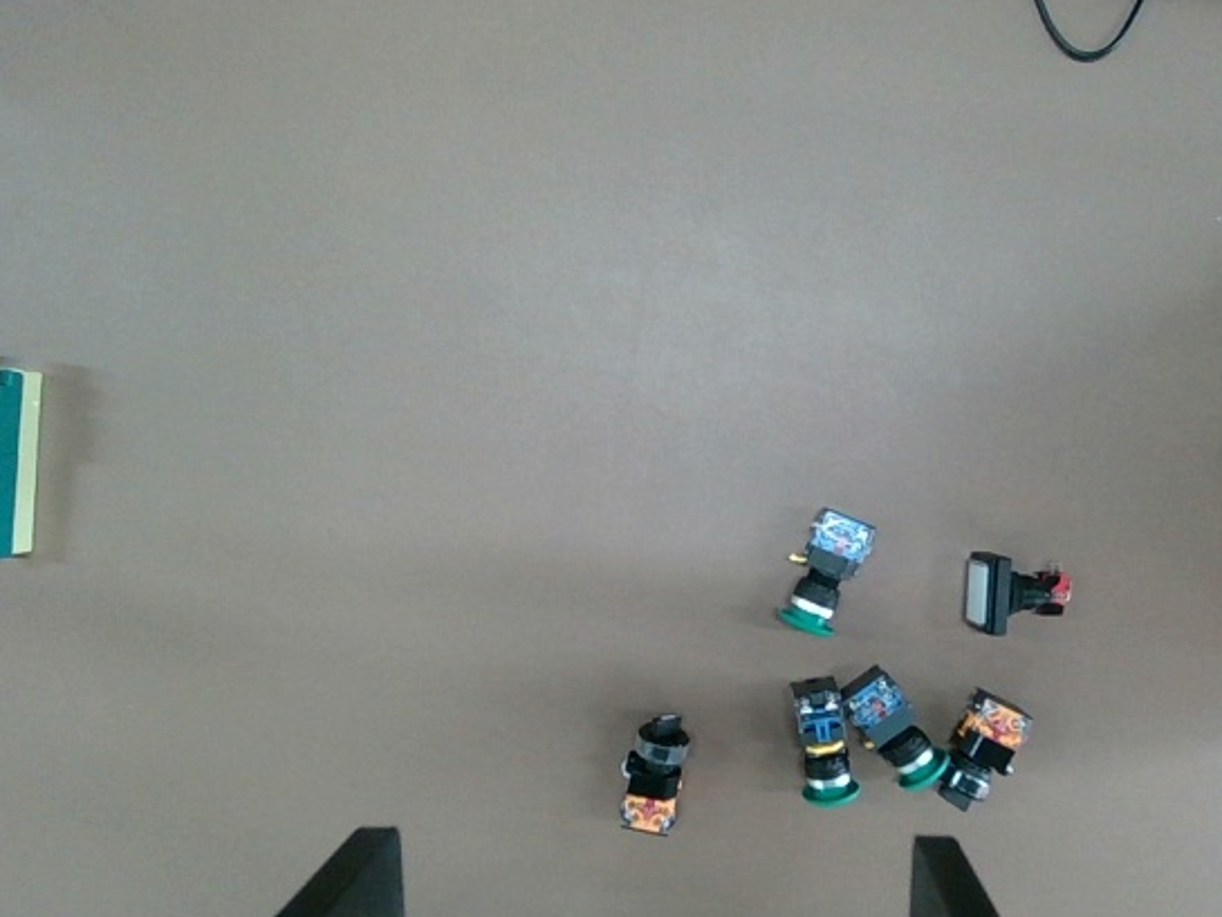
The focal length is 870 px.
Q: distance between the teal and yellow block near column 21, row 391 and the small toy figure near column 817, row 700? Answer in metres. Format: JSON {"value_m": 0.54}
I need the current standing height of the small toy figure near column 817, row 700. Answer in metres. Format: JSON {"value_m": 0.04}
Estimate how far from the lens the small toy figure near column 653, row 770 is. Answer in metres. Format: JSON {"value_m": 0.57}
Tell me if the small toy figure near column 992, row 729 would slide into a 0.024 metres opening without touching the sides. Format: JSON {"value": false}
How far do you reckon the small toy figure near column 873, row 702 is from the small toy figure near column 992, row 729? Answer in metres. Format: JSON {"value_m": 0.08}
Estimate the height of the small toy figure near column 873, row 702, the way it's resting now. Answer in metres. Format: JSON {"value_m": 0.03}
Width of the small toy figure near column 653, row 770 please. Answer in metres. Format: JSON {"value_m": 0.04}
